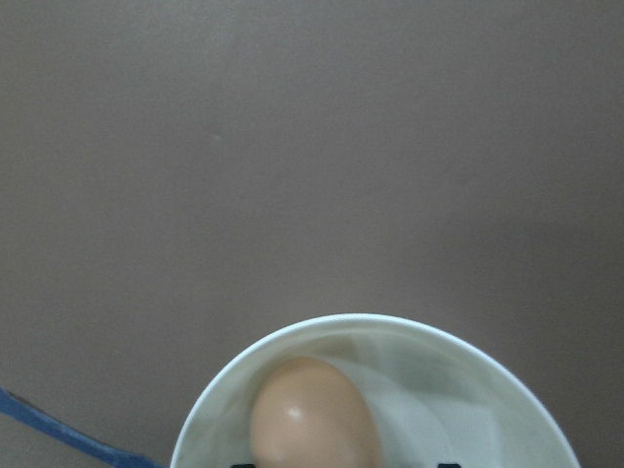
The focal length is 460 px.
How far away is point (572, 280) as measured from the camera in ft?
0.54

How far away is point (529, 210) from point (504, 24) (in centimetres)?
7.2

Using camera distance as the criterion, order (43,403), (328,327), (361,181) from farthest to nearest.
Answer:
(43,403) > (361,181) > (328,327)

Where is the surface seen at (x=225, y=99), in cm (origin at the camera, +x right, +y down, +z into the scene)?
(-3.7, -5.7, 19.5)

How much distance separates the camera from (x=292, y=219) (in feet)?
0.61

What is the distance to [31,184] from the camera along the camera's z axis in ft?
0.69

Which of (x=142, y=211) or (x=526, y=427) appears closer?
(x=526, y=427)

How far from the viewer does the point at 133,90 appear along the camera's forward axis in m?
0.20

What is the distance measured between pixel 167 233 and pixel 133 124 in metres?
0.05

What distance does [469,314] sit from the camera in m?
0.17

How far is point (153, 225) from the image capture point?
0.20m

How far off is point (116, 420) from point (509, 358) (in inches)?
6.38

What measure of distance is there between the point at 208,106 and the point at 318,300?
0.309 feet

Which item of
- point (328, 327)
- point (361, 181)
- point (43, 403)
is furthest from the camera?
point (43, 403)

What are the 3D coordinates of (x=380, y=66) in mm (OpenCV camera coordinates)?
(27, -67, 183)

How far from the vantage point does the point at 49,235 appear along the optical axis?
0.21m

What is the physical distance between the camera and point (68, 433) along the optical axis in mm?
200

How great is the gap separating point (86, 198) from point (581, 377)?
212 millimetres

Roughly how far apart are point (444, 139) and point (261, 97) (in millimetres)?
76

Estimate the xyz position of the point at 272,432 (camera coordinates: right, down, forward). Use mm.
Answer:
(-12, 63, 144)

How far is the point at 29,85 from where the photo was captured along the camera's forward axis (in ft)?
0.70

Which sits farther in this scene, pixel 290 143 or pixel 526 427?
pixel 290 143

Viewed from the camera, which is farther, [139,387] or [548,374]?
[139,387]
